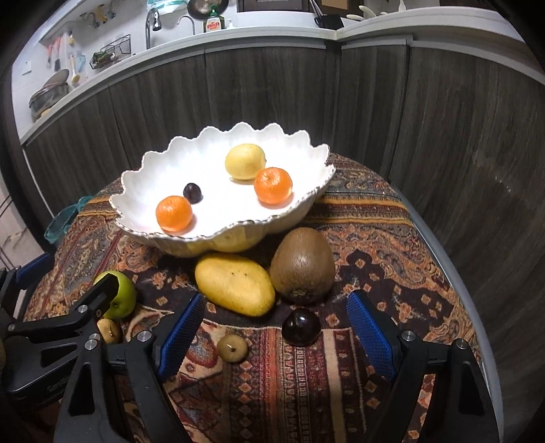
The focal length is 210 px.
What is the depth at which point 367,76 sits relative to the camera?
385 millimetres

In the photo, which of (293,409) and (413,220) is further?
(413,220)

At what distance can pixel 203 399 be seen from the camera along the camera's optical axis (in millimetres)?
114

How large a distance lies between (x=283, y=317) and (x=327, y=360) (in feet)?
0.170

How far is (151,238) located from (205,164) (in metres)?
0.233

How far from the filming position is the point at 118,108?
1.721 feet

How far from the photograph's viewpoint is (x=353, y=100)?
0.499 m

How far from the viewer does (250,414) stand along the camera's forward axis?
108 mm

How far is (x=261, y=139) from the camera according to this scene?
0.339m

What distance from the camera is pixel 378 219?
0.824 ft

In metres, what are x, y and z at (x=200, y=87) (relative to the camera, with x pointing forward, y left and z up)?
(0.552, 0.257, 0.497)

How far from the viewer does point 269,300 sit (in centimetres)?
15.5

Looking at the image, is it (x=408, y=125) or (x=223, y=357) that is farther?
(x=408, y=125)

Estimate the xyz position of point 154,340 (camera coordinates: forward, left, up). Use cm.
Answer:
(6.7, 4.9, -4.3)

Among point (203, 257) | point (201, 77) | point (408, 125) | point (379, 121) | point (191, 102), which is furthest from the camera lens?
point (191, 102)

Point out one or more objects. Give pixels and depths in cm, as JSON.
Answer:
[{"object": "white scalloped bowl", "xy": [143, 170], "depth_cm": 26.7}, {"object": "yellow mango", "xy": [235, 285], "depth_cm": 15.8}, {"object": "kiwi", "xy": [302, 265], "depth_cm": 14.8}]

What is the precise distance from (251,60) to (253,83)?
0.090 m

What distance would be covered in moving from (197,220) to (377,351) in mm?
238
